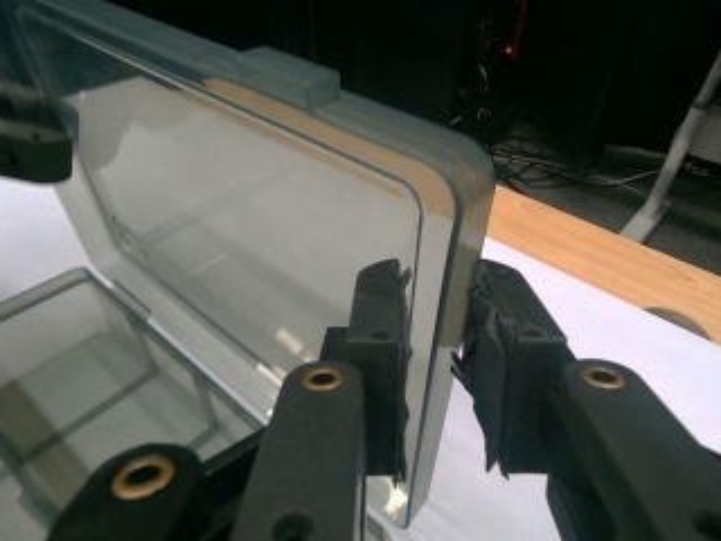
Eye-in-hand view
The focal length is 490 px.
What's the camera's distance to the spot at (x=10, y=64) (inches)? 7.8
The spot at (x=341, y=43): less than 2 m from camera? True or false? true
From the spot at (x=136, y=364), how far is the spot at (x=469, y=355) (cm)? 21.0
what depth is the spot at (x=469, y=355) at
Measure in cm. 9.3
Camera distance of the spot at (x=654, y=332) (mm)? 271
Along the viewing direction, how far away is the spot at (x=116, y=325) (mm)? 261
